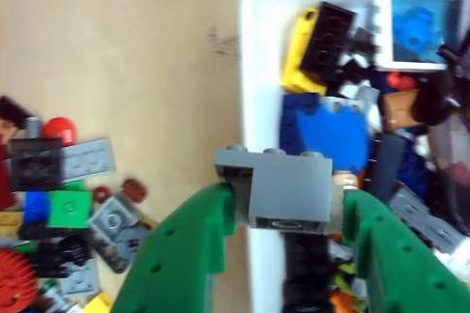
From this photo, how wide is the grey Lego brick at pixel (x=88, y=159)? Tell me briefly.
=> About 2.6 centimeters across.
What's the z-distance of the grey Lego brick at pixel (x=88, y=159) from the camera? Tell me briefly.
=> The grey Lego brick at pixel (x=88, y=159) sits about 25.1 centimeters away.
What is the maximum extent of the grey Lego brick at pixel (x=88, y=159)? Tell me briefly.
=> I'd say 3.6 centimeters.
